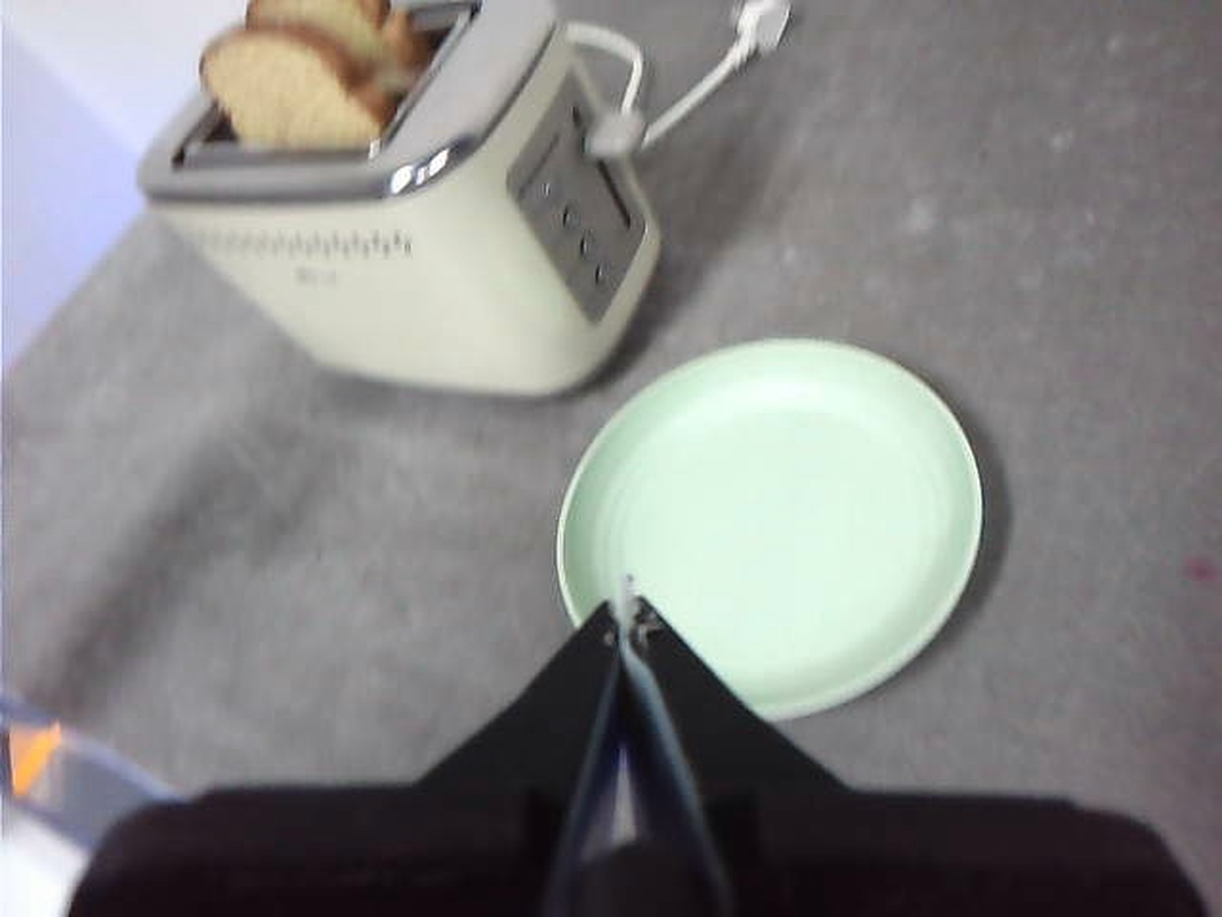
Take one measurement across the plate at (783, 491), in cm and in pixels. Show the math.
True size ≈ 19.3 cm
Edges: (605, 428), (956, 601)
Size in pixels = √((956 - 605)² + (601 - 428)²) = 391 px
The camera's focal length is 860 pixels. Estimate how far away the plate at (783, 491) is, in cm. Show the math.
Distance from the camera = focal length × true size / size in pixels = 860 × 19.3 / 391 = 42.5 cm
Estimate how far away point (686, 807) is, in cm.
8.2
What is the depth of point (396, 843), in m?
0.05
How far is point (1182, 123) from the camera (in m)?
0.46
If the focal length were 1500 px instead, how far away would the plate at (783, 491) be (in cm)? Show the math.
Distance from the camera = focal length × true size / size in pixels = 1500 × 19.3 / 391 = 74.0 cm
